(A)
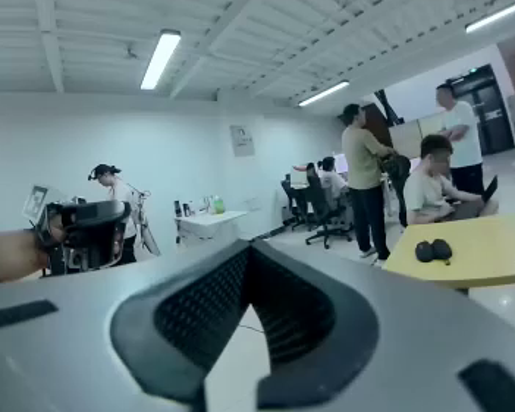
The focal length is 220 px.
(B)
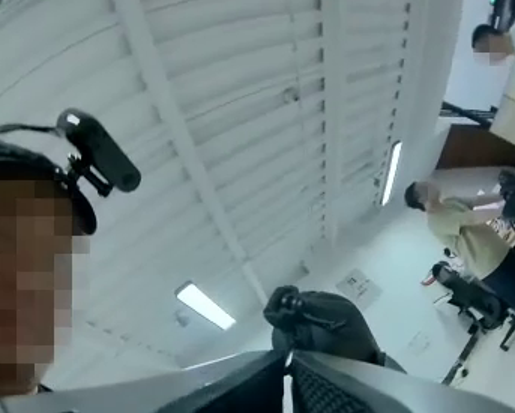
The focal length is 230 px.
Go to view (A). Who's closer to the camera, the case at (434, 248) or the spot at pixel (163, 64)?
The case at (434, 248).
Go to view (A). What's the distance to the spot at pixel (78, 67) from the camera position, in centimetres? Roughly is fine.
207 centimetres.
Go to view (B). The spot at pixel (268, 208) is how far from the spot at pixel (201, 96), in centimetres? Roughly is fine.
144 centimetres.
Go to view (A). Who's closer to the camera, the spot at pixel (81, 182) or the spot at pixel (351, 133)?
The spot at pixel (351, 133).
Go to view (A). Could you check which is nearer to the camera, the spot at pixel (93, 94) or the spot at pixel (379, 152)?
The spot at pixel (379, 152).
